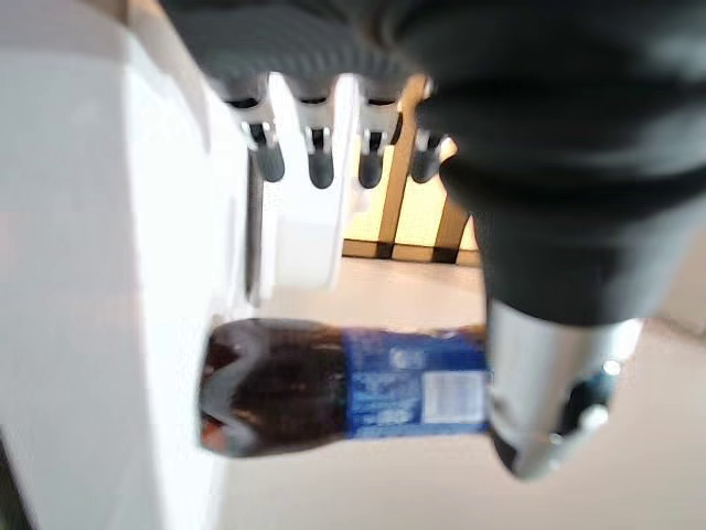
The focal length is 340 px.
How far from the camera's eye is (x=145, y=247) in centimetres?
9.2

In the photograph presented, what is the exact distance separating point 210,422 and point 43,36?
0.15 m

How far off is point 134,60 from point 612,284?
0.11m

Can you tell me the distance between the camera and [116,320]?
0.301 feet

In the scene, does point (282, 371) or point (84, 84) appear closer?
point (84, 84)

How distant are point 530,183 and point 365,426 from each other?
14.1cm

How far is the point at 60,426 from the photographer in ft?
0.31

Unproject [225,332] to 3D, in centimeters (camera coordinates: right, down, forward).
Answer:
(-6.9, 2.5, 17.8)

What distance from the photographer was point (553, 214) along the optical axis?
6.1cm

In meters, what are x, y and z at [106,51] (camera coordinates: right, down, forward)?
(-0.051, -0.047, 0.070)

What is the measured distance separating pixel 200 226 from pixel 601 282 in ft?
0.48

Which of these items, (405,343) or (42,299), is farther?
(405,343)

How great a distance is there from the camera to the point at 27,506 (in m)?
0.10

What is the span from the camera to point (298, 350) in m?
0.17

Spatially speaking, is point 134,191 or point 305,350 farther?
point 305,350

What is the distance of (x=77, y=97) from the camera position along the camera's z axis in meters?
0.07

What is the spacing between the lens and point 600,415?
0.09 metres

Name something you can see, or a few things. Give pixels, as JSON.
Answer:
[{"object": "cola bottle", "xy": [332, 387]}]
